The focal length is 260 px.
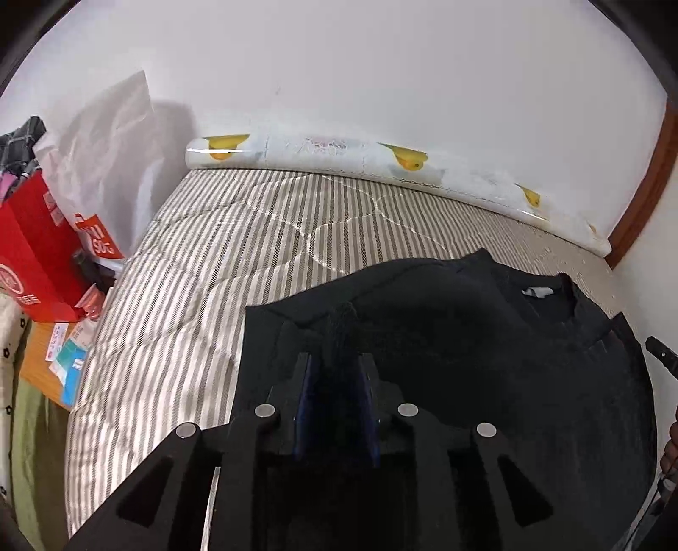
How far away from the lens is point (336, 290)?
0.182 metres

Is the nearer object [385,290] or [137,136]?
[385,290]

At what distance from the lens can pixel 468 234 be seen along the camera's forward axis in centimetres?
27.4

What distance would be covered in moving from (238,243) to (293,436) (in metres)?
0.187

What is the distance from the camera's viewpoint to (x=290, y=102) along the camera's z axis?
0.904 feet

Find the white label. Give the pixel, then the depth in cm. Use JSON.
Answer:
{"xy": [537, 292], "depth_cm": 21.1}

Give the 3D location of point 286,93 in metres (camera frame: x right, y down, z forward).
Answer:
(-0.059, -0.259, 0.264)

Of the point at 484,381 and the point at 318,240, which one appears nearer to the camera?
the point at 484,381

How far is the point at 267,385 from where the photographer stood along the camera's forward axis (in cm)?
13.6

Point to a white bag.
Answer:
[106,140]

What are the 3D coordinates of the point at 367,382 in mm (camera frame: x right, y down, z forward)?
(14, 35, 94)

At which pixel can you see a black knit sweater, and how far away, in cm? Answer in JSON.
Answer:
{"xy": [466, 339], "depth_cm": 16.3}

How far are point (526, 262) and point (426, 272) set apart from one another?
7.66 inches

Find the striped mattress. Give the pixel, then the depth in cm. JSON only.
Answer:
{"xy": [254, 237], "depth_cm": 22.6}

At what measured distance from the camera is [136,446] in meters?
0.105

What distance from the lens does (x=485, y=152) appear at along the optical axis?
307 millimetres

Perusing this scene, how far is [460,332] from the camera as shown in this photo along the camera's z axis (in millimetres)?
166

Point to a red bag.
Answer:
(33, 254)

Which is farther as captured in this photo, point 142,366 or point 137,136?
point 137,136

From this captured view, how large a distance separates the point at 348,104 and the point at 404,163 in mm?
110

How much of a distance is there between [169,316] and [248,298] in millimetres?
64

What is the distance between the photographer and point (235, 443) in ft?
0.197
